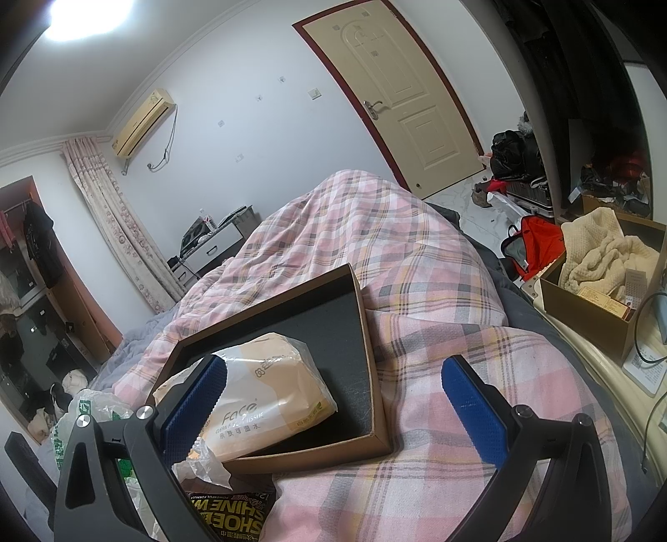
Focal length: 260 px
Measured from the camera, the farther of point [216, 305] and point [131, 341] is point [131, 341].
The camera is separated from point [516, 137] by 810 millimetres.
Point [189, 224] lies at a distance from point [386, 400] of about 2636 millimetres.
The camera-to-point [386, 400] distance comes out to 180 millimetres.
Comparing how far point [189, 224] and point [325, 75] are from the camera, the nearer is point [325, 75].
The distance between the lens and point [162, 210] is 2171 millimetres.
